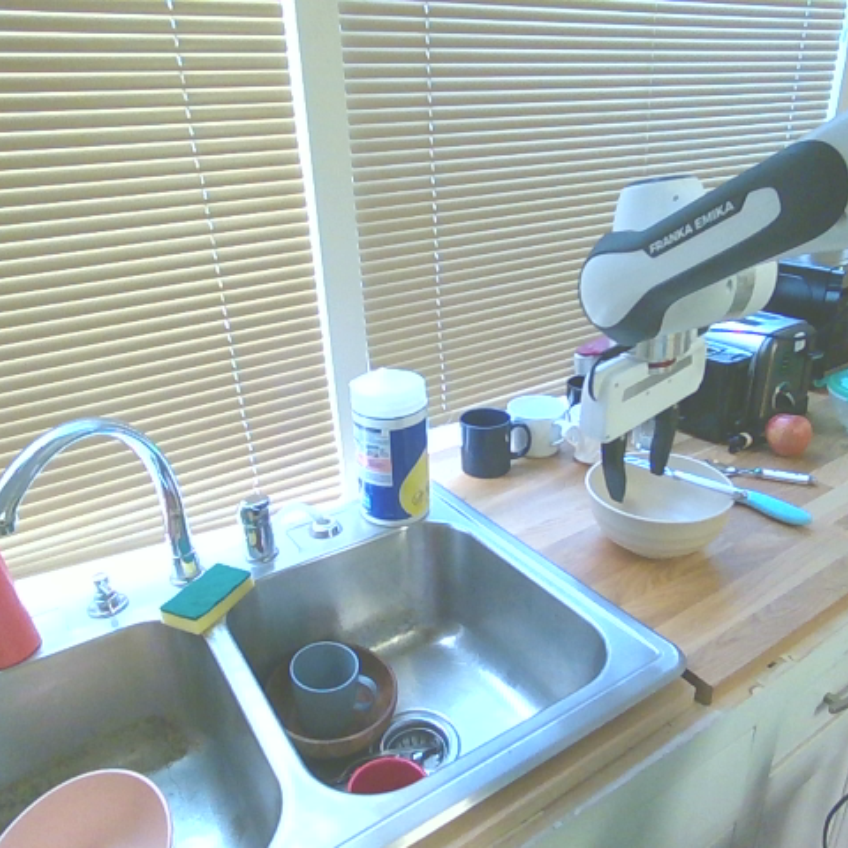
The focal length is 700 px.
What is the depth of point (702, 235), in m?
0.508
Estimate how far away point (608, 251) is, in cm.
59.2
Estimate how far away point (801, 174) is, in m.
0.438
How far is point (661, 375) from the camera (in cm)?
77.2
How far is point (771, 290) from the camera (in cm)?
62.0
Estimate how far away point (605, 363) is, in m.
0.716
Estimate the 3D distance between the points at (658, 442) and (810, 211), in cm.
43.5
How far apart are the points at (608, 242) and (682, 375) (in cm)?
26.5
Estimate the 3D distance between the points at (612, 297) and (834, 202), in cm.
18.7
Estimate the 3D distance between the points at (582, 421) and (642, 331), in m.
0.163
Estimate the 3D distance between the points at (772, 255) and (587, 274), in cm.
16.3
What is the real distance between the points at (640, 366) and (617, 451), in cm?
9.7
